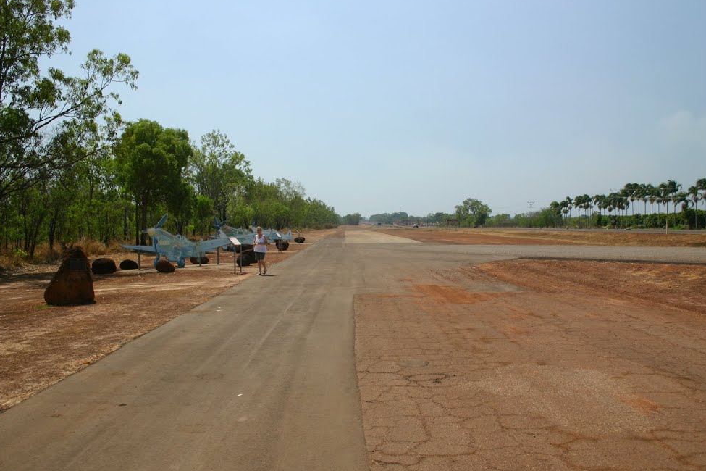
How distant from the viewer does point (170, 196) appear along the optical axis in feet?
126

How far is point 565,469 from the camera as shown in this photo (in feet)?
13.0

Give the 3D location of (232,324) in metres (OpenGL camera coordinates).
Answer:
(-2.25, -1.67, -10.06)

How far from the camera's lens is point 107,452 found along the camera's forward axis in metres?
4.31

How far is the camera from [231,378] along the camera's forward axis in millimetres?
6446

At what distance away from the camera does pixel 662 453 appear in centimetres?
423

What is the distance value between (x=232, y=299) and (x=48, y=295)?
420cm

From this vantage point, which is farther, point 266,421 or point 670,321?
point 670,321

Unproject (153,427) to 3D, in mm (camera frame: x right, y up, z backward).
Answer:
(-1786, -1725, -4841)

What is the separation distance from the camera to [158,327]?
9752 mm

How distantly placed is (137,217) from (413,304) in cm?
3471

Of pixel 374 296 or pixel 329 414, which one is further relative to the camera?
pixel 374 296

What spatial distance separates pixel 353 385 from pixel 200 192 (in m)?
45.6

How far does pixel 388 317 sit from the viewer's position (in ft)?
35.6

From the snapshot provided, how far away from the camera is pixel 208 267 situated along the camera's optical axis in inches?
1038

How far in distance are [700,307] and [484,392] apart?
9.49 m

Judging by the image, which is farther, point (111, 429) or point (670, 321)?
point (670, 321)

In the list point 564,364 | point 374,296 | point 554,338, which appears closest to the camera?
point 564,364

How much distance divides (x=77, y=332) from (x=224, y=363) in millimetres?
3668

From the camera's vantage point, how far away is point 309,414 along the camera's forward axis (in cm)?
519

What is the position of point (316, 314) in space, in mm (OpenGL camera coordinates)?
(-779, -1660, -11399)

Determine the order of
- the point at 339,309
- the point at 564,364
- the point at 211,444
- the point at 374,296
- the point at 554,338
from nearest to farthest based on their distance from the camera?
1. the point at 211,444
2. the point at 564,364
3. the point at 554,338
4. the point at 339,309
5. the point at 374,296

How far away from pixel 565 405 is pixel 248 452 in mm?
3157
